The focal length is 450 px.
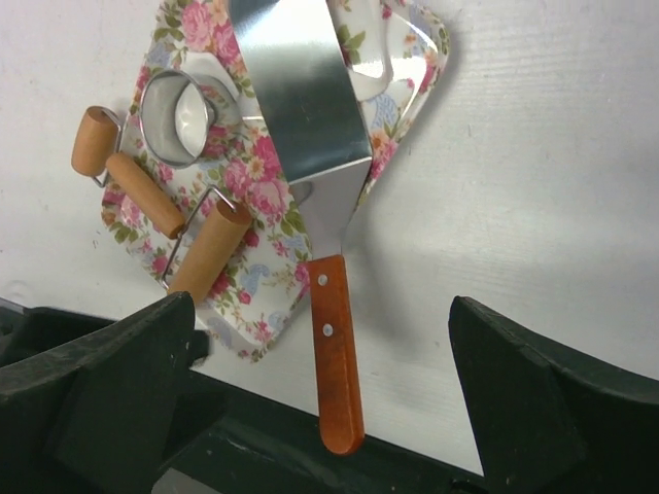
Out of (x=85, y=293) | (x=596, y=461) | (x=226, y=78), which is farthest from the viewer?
(x=85, y=293)

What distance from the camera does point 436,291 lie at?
0.300 metres

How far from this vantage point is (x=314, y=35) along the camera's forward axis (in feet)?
0.954

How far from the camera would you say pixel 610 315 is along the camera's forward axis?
0.254 metres

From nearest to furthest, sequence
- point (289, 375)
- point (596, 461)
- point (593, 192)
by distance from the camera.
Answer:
1. point (596, 461)
2. point (593, 192)
3. point (289, 375)

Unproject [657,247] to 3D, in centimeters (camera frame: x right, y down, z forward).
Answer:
(17.5, 0.0, 23.6)

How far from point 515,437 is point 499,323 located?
0.027 meters

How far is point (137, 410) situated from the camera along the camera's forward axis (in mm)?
104

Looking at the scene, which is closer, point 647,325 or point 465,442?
point 647,325

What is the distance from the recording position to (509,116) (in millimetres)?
254

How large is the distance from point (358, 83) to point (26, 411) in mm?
266

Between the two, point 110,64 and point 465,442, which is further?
point 110,64

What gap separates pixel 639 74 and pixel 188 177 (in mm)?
316

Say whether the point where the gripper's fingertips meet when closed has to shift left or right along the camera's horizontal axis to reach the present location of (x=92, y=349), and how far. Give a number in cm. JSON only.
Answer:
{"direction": "left", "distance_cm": 4.6}

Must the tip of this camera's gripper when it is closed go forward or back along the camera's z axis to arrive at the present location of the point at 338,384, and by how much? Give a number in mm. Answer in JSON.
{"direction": "forward", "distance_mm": 113}

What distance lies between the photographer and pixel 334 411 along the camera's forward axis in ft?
0.856

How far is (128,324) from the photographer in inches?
4.29

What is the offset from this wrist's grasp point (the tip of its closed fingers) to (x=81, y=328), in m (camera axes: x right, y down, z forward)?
(-0.110, 0.019, 0.053)

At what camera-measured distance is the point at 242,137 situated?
34.0 cm

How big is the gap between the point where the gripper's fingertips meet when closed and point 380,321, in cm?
18.4

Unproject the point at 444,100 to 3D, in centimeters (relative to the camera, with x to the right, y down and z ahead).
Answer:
(6.9, -8.8, 26.9)

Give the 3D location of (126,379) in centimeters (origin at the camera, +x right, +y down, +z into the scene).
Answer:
(-4.5, 2.9, 9.8)

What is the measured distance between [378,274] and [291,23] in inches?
7.10

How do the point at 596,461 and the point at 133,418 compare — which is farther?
the point at 133,418

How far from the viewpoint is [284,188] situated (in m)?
0.333

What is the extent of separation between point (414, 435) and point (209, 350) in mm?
201

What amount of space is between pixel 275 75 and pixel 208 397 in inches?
8.40
